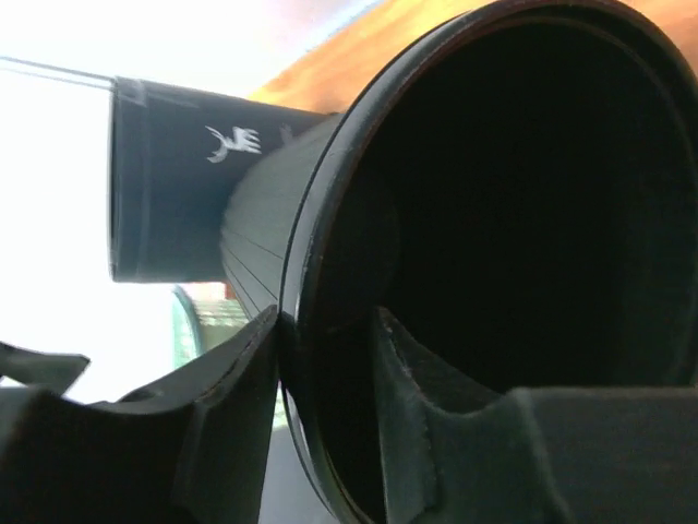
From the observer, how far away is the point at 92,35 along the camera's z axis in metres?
0.665

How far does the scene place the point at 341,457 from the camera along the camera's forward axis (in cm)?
15.0

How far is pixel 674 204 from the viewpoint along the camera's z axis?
20.6cm

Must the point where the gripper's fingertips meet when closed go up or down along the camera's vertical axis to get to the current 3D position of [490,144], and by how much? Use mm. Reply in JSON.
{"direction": "up", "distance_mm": 79}

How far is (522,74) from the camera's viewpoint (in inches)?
7.20

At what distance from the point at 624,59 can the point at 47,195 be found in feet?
3.061

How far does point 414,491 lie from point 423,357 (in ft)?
0.106

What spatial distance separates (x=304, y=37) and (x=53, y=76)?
1.693ft

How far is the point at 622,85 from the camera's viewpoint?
0.604ft

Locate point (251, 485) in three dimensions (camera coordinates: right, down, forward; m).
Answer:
(-0.021, 0.051, 0.094)

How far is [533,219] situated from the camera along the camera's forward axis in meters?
0.234

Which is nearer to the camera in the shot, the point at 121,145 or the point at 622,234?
the point at 622,234

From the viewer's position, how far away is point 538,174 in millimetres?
223

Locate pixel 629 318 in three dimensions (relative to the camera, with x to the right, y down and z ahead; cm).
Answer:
(14.4, 3.0, 21.3)

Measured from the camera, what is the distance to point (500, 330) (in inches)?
9.51

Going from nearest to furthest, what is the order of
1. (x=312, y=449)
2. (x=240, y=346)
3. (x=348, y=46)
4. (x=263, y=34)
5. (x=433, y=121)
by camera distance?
(x=240, y=346), (x=312, y=449), (x=433, y=121), (x=348, y=46), (x=263, y=34)

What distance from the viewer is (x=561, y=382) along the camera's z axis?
8.61 inches

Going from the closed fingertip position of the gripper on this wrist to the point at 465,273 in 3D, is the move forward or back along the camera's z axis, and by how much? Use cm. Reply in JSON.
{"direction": "forward", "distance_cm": 10.0}

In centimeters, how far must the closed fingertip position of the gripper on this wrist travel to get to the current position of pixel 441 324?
11.8

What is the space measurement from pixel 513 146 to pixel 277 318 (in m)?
0.157

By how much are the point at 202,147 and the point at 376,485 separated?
1.156 ft

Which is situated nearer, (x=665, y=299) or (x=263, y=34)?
(x=665, y=299)

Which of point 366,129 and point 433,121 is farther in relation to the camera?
point 433,121

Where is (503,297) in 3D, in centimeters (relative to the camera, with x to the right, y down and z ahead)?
(9.1, 2.2, 24.4)

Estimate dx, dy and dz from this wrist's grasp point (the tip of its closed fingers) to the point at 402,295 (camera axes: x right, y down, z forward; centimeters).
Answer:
(4.0, 0.2, 10.0)

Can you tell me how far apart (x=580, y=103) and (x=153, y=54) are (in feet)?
2.445

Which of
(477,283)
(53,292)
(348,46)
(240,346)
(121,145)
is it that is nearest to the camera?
(240,346)
